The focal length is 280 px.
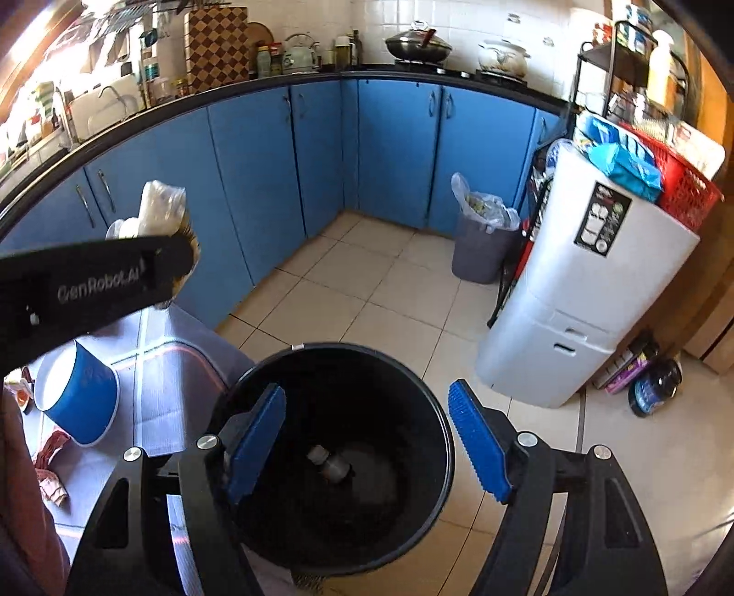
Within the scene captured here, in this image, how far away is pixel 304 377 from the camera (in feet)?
1.013

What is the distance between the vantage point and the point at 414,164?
1.117 meters

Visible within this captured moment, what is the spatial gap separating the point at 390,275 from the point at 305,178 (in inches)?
21.45

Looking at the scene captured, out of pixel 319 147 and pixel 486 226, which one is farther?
pixel 319 147

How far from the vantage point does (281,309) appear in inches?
40.28

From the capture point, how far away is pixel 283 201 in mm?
1003

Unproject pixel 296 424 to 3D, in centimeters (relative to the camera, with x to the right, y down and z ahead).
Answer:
(-10.2, 16.4, 37.6)

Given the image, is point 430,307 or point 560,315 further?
point 430,307

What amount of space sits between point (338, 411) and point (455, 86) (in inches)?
45.64

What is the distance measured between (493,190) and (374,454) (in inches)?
43.84

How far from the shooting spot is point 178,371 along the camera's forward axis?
177 mm

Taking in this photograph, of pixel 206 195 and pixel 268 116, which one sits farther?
pixel 268 116

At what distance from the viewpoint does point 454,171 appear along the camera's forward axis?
106.2 centimetres

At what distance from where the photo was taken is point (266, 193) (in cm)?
90.4

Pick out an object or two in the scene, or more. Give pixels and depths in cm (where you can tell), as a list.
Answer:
- black bin [426,399]: 24.2 cm
- blue paper cup [80,399]
- small jar [330,463]: 38.0 cm

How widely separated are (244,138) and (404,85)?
2.216 feet

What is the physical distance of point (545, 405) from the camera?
0.754 meters

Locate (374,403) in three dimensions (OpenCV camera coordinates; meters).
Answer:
(0.009, 0.117, 0.348)
